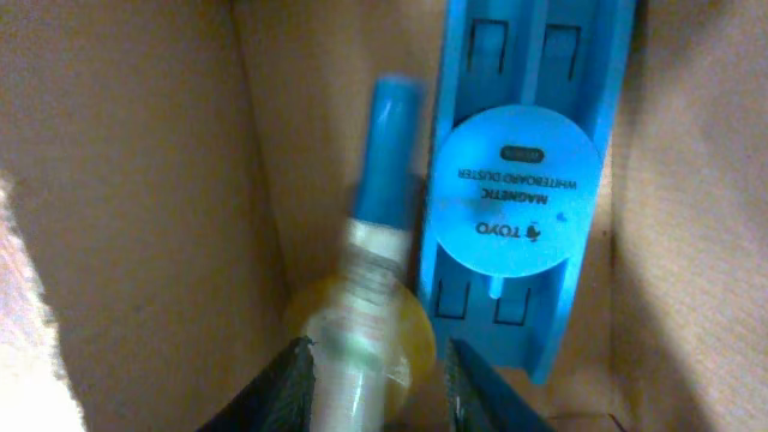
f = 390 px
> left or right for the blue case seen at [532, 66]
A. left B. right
B
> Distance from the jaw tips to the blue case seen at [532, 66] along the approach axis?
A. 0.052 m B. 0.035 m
A
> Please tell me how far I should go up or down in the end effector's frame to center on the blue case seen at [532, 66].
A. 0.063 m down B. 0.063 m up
B
